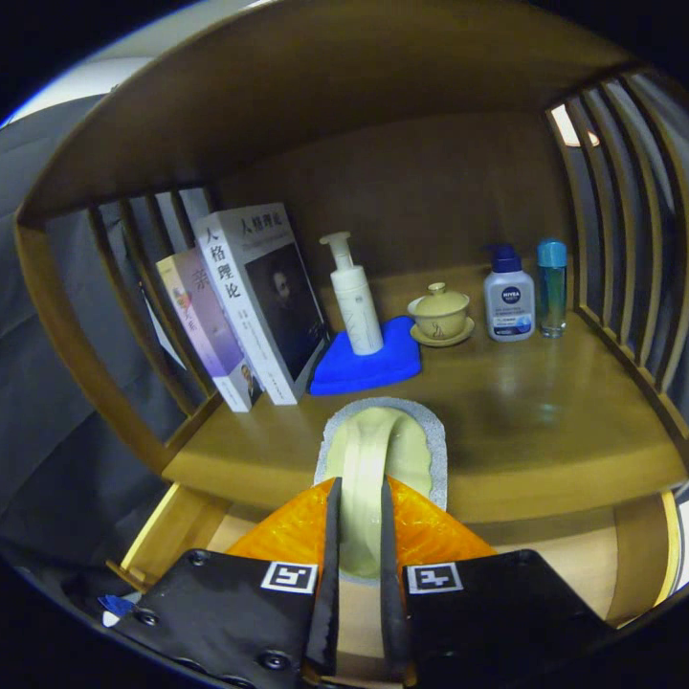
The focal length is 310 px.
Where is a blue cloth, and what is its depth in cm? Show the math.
Pixel: (345, 374)
Edges: (314, 373), (417, 344)
Span in pixels = sqrt((417 - 314)^2 + (373 - 344)^2) = 107 px
Actual span ≈ 13.2 cm
Distance = focal length * actual span / span in pixels = 310 * 13.2 / 107 = 38.2 cm
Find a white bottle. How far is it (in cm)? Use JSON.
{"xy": [507, 285], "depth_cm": 33.4}
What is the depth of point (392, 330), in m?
0.438
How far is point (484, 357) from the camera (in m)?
0.360
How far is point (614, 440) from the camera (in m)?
0.194
